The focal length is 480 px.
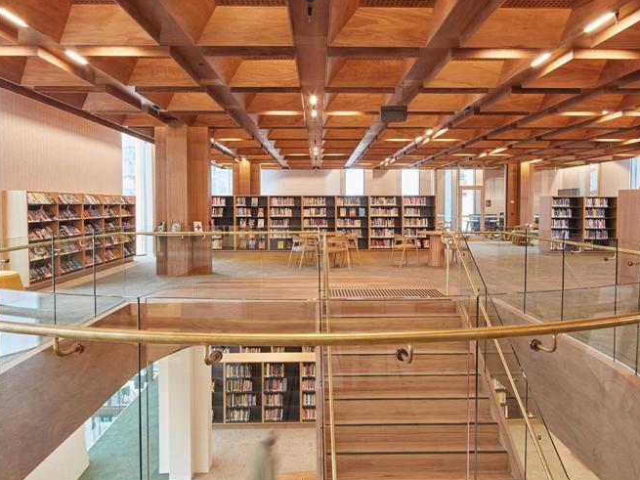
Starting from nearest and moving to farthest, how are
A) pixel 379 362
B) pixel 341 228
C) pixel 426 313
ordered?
1. pixel 379 362
2. pixel 426 313
3. pixel 341 228

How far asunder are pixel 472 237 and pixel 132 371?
218 inches

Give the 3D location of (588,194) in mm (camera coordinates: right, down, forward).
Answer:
(10939, -1873, 19256)

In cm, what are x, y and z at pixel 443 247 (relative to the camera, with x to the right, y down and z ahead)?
(263, 16, 1017)

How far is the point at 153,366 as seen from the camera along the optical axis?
336 centimetres

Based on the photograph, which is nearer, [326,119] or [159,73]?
[159,73]

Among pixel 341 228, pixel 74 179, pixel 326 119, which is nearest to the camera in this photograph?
pixel 326 119

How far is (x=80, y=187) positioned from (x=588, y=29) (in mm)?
10042

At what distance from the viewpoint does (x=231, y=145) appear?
11.8 m

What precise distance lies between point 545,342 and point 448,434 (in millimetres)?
2843

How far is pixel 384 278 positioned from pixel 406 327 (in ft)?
10.1

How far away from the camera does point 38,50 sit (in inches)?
186

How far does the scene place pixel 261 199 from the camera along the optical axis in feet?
46.5

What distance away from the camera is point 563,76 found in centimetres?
562

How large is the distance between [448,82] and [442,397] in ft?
11.6

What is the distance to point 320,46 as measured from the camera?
4.84 m

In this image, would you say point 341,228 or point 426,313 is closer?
point 426,313

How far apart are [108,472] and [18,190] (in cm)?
628

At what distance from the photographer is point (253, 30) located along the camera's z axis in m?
4.18

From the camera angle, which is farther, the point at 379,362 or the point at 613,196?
the point at 613,196

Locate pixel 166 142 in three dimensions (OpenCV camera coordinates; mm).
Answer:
(-2807, -1792, 8776)

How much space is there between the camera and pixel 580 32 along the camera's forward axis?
395 cm

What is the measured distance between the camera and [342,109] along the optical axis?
23.4 feet
